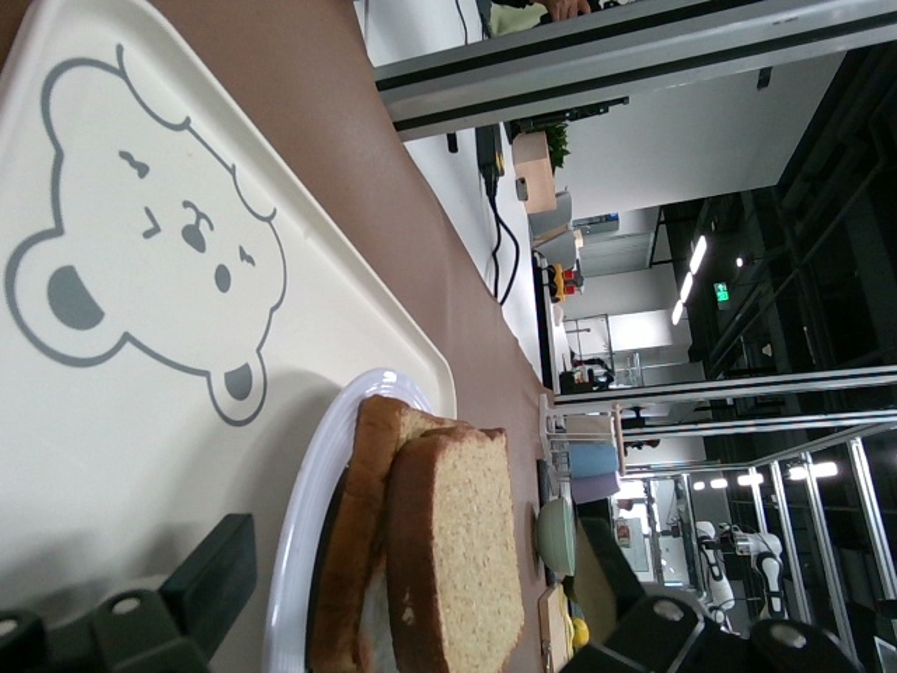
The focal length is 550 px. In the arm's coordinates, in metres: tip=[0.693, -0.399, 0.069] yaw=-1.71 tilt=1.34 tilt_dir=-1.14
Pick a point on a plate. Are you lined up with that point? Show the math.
Plate: at (328, 454)
Spot straight below the gripper: (306, 553)
Gap right in the image ≈ 0.007 m
Gap up in the image ≈ 0.034 m
Image right, in the arm's axes = (cos(yaw), sin(yaw)) = (cos(-1.71), sin(-1.71)) = (-0.139, -0.990)
Image up, in the arm's axes = (-sin(yaw), cos(yaw)) = (0.990, -0.139)
Move = gap right * image right + gap up * image up = 0.007 * (-0.139, -0.990) + 0.034 * (0.990, -0.139) = (0.033, -0.012) m
Target = tip + move = (0.693, -0.399) + (0.033, -0.012) = (0.726, -0.411) m
Length of the move = sqrt(0.033^2 + (-0.012)^2) = 0.035 m
Lined up (within 0.02 m)? 0.035 >= 0.02, so no
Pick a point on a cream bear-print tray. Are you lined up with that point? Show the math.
Cream bear-print tray: at (182, 347)
Spot straight below the gripper: (306, 553)
Gap right in the image ≈ -0.036 m
Gap up in the image ≈ 0.062 m
Image right, in the arm's axes = (cos(yaw), sin(yaw)) = (cos(-1.71), sin(-1.71)) = (-0.139, -0.990)
Image up, in the arm's axes = (-sin(yaw), cos(yaw)) = (0.990, -0.139)
Move = gap right * image right + gap up * image up = -0.036 * (-0.139, -0.990) + 0.062 * (0.990, -0.139) = (0.066, 0.027) m
Target = tip + move = (0.693, -0.399) + (0.066, 0.027) = (0.759, -0.372) m
Length of the move = sqrt(0.066^2 + 0.027^2) = 0.071 m
Lined up (within 0.02 m)? 0.071 >= 0.02, so no
